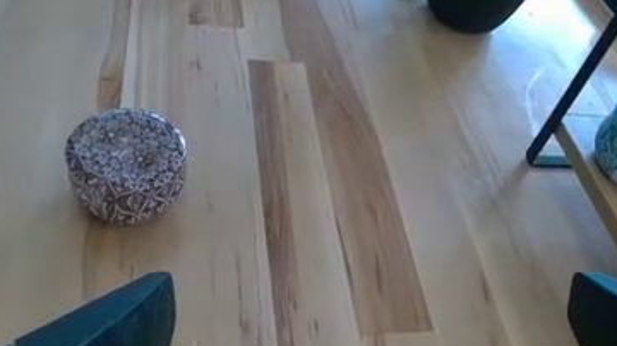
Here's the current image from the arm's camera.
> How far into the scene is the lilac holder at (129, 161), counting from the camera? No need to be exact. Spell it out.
Two hundred ninety-seven millimetres
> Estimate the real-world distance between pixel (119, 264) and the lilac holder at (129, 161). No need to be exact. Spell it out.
Fifty-five millimetres
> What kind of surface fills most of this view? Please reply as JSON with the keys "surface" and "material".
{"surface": "floor", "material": "wood"}
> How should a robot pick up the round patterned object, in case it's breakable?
Grip its sides gently and lift slowly.
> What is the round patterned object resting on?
The round patterned object is resting on a wooden floor.
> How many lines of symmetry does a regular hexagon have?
A regular hexagon has six lines of symmetry.
